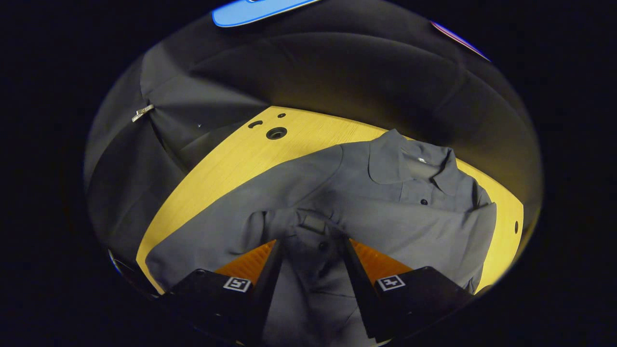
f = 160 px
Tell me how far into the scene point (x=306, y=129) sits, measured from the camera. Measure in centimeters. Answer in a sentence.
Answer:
The camera is separated from point (x=306, y=129) by 35 cm.
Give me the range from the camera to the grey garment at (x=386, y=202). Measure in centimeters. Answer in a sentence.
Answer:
The estimated depth of the grey garment at (x=386, y=202) from the camera is 20 cm.
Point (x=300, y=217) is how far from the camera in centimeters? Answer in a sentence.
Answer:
Point (x=300, y=217) has a depth from the camera of 20 cm.
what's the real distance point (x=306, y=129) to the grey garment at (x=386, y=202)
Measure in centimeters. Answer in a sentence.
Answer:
The 3D distance between point (x=306, y=129) and the grey garment at (x=386, y=202) comes to 26 cm.
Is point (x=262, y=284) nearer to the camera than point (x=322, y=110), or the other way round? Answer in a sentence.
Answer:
Of point (x=322, y=110) and point (x=262, y=284), the lower depth value goes to point (x=262, y=284).
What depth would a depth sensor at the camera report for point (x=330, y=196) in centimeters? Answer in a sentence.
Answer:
Point (x=330, y=196) appears at a camera distance of 22 cm.
